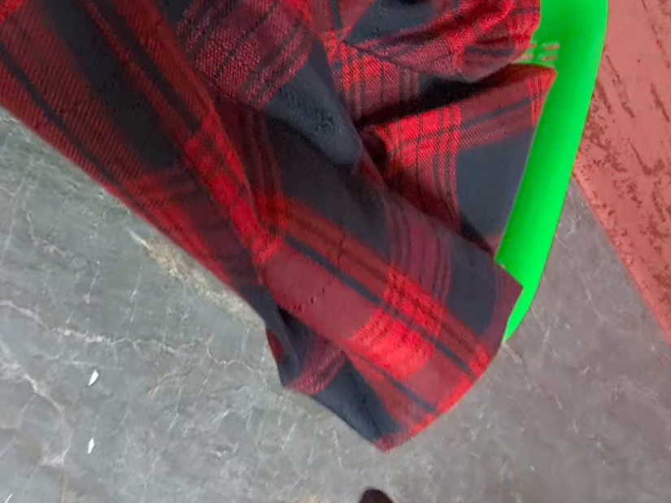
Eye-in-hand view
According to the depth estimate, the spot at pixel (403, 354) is nineteen centimetres from the camera.
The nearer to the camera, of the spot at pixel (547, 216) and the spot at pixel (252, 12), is the spot at pixel (252, 12).
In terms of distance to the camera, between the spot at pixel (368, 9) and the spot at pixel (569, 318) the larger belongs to the spot at pixel (569, 318).
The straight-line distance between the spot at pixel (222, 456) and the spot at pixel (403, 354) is fifteen centimetres.
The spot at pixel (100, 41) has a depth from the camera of ten centimetres.
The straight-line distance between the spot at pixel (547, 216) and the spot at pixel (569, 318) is twenty-five centimetres.
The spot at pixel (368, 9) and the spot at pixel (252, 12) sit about eight centimetres from each other.
